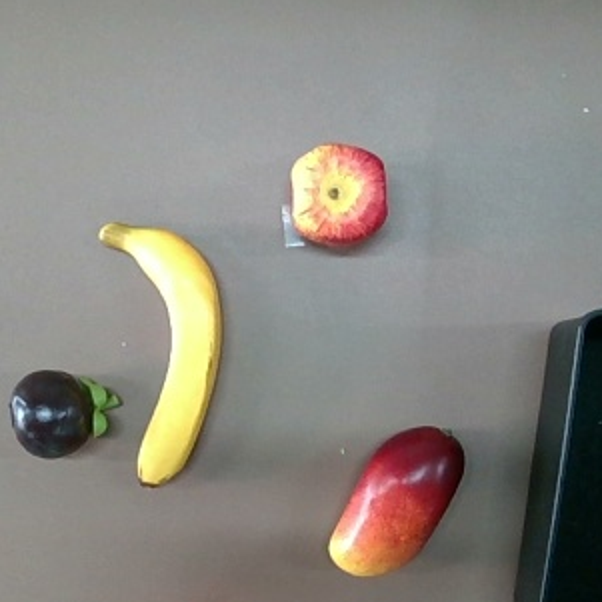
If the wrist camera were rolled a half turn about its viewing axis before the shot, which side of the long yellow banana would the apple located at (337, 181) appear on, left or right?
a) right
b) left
b
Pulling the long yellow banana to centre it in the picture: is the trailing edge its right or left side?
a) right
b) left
b
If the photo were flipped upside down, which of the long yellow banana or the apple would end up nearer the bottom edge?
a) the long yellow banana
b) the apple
b
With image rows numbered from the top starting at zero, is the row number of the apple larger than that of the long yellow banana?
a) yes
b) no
b
